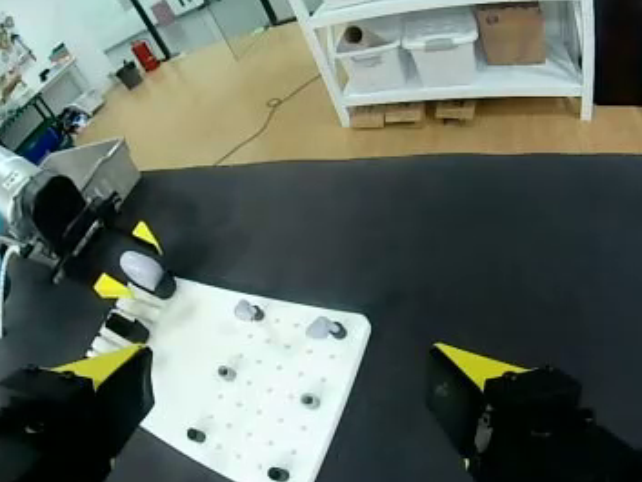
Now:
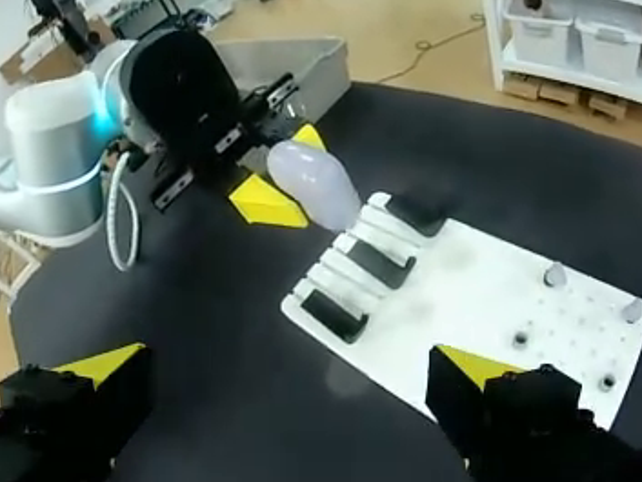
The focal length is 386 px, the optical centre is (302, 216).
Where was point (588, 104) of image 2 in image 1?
[435, 115]
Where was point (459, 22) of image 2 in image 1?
[307, 70]
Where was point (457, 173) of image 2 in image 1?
[200, 237]
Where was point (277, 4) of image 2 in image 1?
[143, 89]
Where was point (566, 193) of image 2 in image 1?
[289, 230]
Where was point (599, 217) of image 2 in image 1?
[319, 243]
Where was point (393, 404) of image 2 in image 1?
[147, 438]
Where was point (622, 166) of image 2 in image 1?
[353, 184]
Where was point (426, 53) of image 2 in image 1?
[277, 110]
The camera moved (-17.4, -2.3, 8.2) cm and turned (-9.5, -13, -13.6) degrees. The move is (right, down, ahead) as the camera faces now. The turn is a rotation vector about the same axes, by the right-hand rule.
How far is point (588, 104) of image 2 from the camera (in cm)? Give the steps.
Same point in image 1: (435, 115)
Lens distortion: too large to triangulate
Depth ≈ 128.7 cm
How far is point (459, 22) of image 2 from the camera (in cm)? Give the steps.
Same point in image 1: (307, 70)
Lens distortion: too large to triangulate
Depth ≈ 211.5 cm
